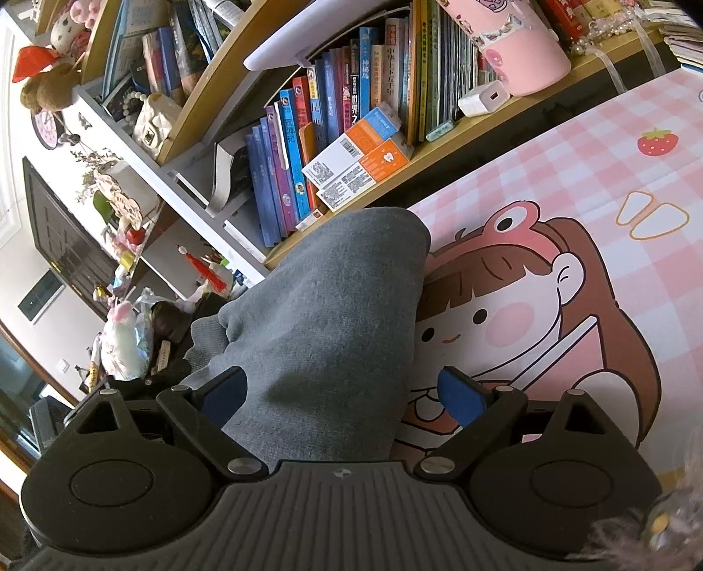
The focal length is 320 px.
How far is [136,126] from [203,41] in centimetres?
19.7

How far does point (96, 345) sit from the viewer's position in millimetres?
666

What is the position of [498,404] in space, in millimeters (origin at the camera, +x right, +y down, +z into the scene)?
(43, 30, 78)

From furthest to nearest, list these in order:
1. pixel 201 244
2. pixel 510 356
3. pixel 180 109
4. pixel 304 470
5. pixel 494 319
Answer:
pixel 201 244
pixel 180 109
pixel 494 319
pixel 510 356
pixel 304 470

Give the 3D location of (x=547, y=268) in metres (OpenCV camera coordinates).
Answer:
(0.116, -0.013, 0.156)

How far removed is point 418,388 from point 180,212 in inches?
20.96

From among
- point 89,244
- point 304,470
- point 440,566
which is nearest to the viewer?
point 440,566

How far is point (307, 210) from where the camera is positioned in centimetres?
55.2

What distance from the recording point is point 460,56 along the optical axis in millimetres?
299

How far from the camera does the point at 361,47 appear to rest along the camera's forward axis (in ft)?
1.080

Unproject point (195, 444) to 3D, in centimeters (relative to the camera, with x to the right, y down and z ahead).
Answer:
(-3.2, 3.3, 6.1)

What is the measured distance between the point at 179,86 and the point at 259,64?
25.7 cm

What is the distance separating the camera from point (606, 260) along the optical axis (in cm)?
12.5

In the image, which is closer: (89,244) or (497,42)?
(497,42)

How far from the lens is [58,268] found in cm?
193.9

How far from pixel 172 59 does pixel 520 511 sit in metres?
0.648

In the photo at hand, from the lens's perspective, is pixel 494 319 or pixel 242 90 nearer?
pixel 494 319

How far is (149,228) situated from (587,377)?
0.876m

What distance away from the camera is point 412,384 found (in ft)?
0.584

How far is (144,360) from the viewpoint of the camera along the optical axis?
2.085 feet

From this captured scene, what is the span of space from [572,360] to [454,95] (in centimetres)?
35.7

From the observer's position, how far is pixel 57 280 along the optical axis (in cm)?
202.6

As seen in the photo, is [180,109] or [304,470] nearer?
[304,470]
